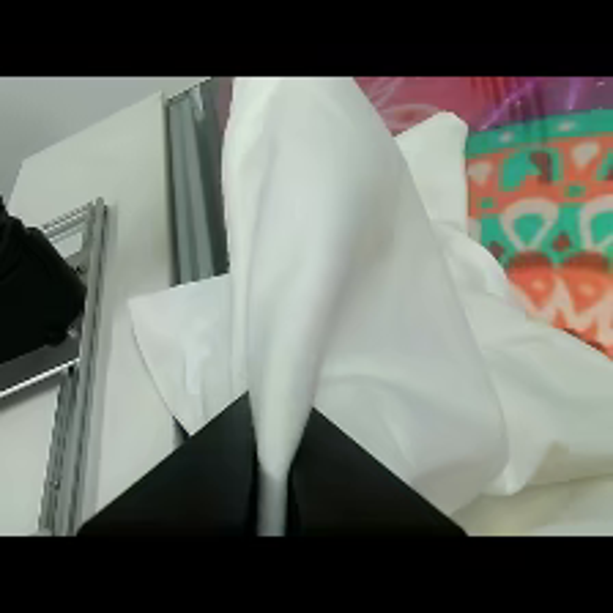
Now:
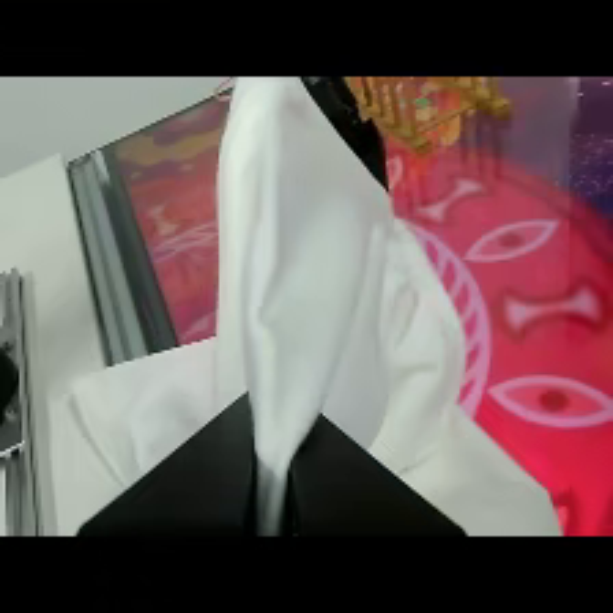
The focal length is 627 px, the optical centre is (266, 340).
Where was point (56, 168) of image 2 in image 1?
[154, 105]
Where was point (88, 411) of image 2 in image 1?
[146, 331]
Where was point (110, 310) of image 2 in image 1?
[184, 235]
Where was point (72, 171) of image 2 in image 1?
[169, 107]
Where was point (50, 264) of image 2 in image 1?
[135, 194]
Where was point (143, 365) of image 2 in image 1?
[205, 286]
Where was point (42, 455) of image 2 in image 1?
[98, 373]
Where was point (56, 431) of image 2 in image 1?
[114, 350]
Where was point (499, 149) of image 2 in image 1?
out of view
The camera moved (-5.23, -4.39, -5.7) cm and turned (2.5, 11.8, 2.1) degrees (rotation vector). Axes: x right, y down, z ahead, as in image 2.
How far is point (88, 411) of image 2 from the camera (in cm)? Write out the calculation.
Match in image 1: (146, 331)
Lens distortion: small
Without the rotation = (146, 331) rotated by (-2.5, -11.8, -2.1) degrees = (5, 366)
Shift in x = 5 - 88 = -83 px
Pixels from centre = 5 - 266 = -261 px
Depth = (focal length × move right - pixels from centre × move ahead) / shift = (627 × (-5.23) - (-261) × (-5.7)) / (-83) = (-3279.21 - 1487.7) / (-83) = -4766.91 / (-83) = 57.4 cm
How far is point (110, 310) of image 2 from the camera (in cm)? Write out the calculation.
Match in image 1: (184, 235)
Lens distortion: small
Without the rotation = (184, 235) rotated by (-2.5, -11.8, -2.1) degrees = (44, 264)
Shift in x = 44 - 110 = -66 px
Pixels from centre = 44 - 266 = -222 px
Depth = (focal length × move right - pixels from centre × move ahead) / shift = (627 × (-5.23) - (-222) × (-5.7)) / (-66) = (-3279.21 - 1265.4) / (-66) = -4544.61 / (-66) = 68.9 cm
